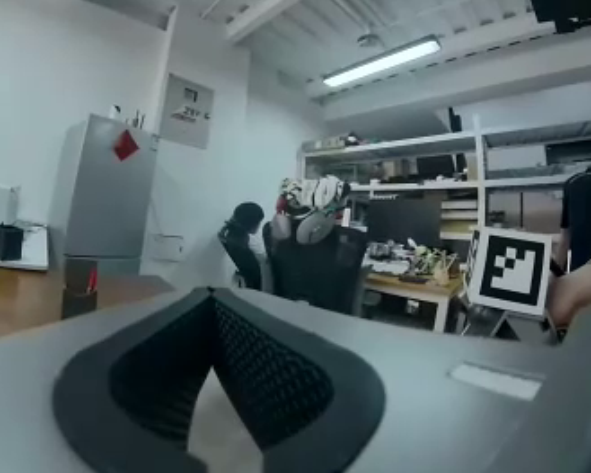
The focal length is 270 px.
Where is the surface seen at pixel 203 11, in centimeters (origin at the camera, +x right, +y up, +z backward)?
(-77.3, 214.5, -191.5)

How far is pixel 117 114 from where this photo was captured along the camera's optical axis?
1357 mm

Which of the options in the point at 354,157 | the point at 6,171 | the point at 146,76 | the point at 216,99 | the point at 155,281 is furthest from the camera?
the point at 354,157

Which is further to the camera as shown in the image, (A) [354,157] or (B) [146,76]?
(A) [354,157]

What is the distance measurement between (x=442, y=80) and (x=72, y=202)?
12.856 ft

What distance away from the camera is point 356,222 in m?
3.209

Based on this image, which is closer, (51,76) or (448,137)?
(51,76)

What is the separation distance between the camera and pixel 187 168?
2134 mm

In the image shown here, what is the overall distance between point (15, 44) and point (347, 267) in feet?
8.821

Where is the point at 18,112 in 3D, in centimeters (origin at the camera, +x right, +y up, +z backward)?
(-191.4, 77.1, -111.6)

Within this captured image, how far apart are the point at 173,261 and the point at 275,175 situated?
5.422 ft

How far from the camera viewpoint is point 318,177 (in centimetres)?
376.6

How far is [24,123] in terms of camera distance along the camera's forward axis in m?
1.169

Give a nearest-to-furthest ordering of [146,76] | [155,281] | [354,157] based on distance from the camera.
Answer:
[155,281], [146,76], [354,157]

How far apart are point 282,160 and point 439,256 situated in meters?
2.056

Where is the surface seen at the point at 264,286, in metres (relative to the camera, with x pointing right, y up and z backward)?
(-0.166, -0.289, -1.591)

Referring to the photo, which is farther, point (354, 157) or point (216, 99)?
point (354, 157)

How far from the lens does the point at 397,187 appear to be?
272.9 cm

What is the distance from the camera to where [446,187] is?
8.116 ft

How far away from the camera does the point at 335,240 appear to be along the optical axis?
1323 mm

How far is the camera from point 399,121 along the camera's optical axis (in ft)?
12.635

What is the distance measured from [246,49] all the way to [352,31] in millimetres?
1167

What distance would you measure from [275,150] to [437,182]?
1799 millimetres
